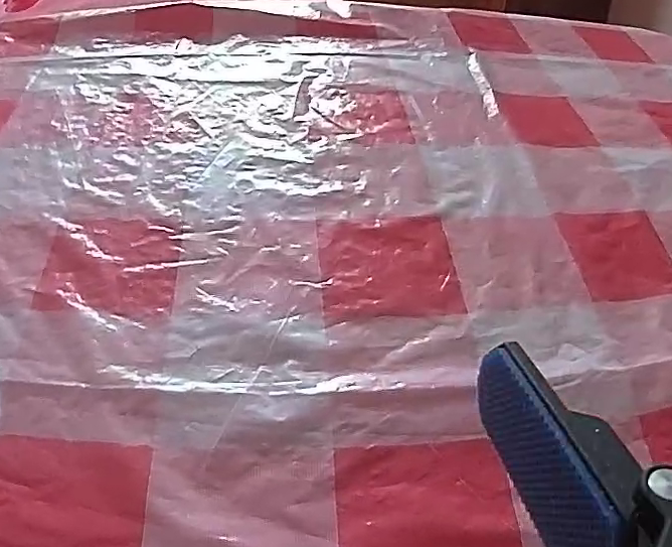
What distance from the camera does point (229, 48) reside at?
0.376 metres

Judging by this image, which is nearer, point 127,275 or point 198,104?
point 127,275

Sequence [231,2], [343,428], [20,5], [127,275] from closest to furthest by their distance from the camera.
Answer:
[343,428], [127,275], [231,2], [20,5]

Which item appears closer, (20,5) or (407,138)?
(407,138)

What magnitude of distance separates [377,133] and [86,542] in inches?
9.52

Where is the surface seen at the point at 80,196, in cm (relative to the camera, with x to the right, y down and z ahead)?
(-11.8, -3.4, 26.7)

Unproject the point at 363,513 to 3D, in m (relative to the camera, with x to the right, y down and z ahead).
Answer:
(0.010, 0.073, 0.180)

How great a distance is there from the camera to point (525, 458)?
10.2cm

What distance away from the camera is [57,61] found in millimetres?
357

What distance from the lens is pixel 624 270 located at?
0.857ft

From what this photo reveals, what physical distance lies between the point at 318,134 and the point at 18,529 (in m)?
0.235

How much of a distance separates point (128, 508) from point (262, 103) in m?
0.234

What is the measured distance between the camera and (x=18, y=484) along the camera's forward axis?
0.170m

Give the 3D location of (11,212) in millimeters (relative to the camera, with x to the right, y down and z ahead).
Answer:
(-149, -26, 256)

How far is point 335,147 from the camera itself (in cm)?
30.9

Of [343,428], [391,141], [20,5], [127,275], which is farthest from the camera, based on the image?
[20,5]

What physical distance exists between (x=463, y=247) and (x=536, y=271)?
0.112ft

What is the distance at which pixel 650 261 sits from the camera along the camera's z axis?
0.873 feet

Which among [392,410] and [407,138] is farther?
[407,138]

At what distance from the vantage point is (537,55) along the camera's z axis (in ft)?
1.321

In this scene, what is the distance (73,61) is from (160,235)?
0.595 ft

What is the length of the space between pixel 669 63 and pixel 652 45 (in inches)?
1.24

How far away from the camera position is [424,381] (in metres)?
0.216
